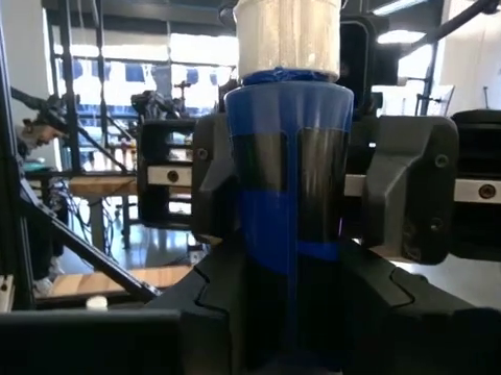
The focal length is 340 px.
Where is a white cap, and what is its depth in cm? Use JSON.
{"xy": [287, 29], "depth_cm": 8.0}
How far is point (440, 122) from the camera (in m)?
0.128
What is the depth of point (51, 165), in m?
1.638
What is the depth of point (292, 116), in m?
0.079
